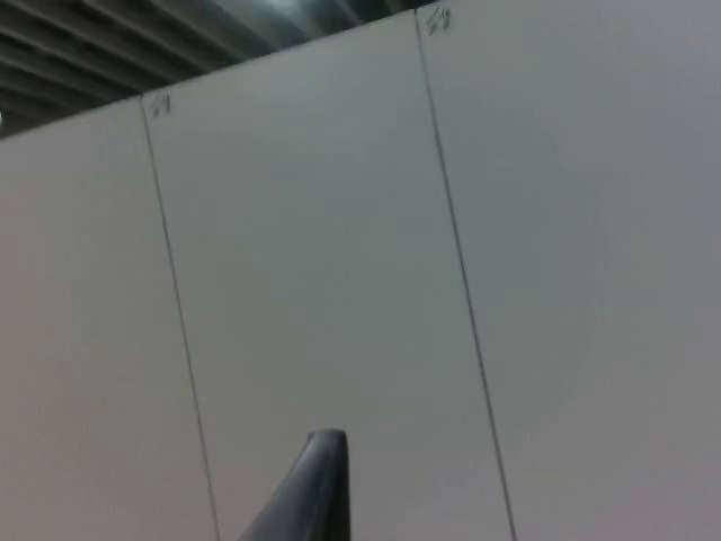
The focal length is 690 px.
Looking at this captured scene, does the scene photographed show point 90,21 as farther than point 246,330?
Yes

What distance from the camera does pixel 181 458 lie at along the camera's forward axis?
0.71 m

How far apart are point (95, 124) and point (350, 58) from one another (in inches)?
11.44

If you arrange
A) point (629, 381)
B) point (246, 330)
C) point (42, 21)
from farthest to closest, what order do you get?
point (42, 21) > point (246, 330) > point (629, 381)

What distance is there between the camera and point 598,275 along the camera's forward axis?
1.771 ft

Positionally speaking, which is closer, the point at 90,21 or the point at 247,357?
the point at 247,357

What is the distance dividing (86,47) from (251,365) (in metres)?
2.61

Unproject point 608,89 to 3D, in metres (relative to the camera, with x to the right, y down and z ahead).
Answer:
(0.184, -0.146, 0.526)

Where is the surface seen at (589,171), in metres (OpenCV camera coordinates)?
(0.173, -0.086, 0.536)

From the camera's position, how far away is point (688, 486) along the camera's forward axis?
528 mm

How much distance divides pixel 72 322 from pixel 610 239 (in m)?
0.55

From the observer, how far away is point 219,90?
0.66m

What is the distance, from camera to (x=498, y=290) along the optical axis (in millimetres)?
569

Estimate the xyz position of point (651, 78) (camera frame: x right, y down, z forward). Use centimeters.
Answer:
(21.1, -15.1, 51.4)

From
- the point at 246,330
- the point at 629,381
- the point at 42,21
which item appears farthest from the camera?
the point at 42,21

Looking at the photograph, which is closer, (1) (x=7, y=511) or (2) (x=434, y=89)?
(2) (x=434, y=89)

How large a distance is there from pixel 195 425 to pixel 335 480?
0.60m

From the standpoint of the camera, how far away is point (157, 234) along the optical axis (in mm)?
699

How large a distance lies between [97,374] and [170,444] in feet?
0.37

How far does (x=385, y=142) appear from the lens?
598mm

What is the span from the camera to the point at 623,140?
0.53 metres

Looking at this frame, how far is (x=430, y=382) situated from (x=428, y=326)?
0.05 m

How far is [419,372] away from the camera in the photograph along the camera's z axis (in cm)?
60.3
